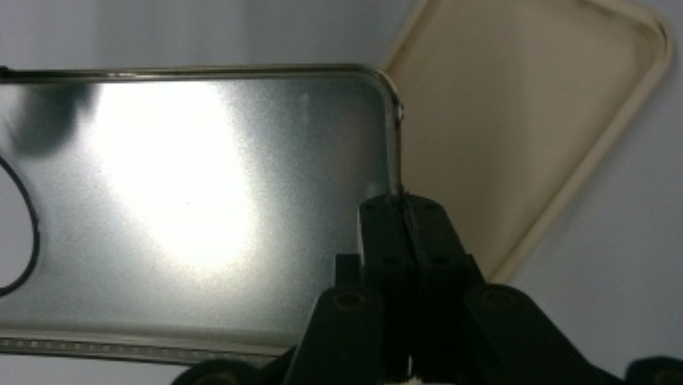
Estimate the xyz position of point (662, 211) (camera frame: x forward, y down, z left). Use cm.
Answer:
(13.0, 0.6, -10.1)

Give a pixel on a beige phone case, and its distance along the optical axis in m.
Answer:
(517,102), 0.150 m

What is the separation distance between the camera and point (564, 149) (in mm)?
143

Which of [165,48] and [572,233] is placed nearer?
[572,233]

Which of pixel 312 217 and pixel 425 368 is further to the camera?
pixel 312 217

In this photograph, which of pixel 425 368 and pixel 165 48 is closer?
pixel 425 368

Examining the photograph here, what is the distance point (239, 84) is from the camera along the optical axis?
0.330 ft

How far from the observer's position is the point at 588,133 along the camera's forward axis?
14.0 centimetres

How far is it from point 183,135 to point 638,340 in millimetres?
150

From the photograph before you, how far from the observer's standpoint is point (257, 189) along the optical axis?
0.109 metres

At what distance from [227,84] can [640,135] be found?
126mm

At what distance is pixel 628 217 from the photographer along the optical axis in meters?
0.135

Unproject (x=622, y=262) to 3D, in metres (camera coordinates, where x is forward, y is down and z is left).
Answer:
(0.135, 0.023, -0.092)

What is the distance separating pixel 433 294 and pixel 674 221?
105 mm

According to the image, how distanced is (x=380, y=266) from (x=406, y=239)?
0.013 metres

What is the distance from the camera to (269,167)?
105 millimetres

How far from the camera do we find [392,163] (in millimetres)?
100

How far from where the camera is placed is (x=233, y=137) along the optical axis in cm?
10.4
